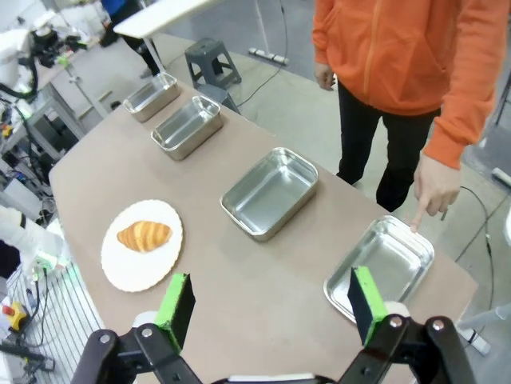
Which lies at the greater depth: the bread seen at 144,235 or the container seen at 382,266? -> The bread, I'd say.
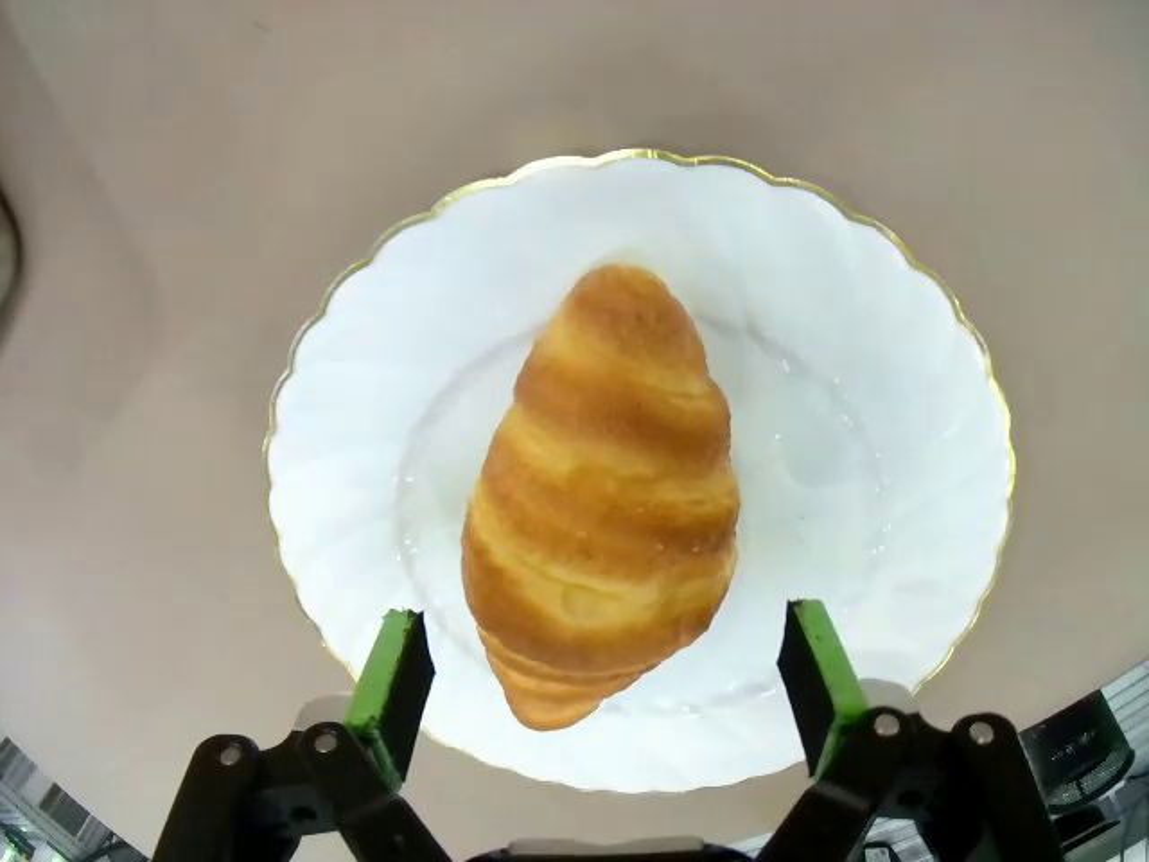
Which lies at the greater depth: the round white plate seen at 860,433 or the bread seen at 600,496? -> The round white plate, I'd say.
